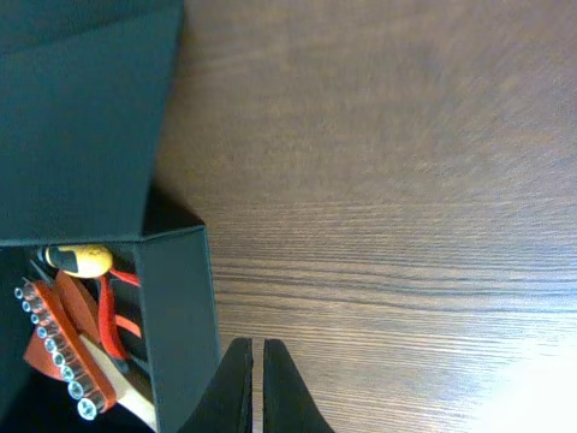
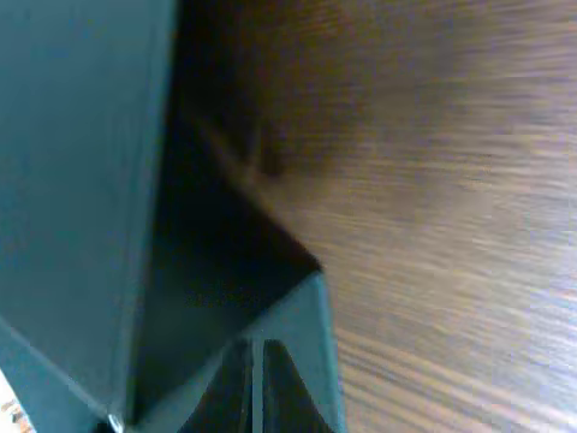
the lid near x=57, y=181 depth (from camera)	11.7 centimetres
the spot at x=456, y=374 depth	13.0 centimetres
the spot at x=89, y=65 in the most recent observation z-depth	11.1 centimetres
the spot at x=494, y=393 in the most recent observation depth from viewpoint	12.5 centimetres
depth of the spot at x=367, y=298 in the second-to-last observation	27.1 centimetres
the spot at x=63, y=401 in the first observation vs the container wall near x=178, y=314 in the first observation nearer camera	the container wall near x=178, y=314 in the first observation
